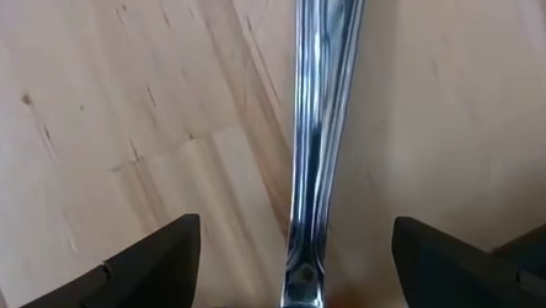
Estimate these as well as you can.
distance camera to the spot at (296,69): 12 centimeters
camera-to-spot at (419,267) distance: 9 centimeters
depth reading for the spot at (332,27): 11 centimeters
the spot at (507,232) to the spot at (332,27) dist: 8 centimeters
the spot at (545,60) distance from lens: 12 centimeters
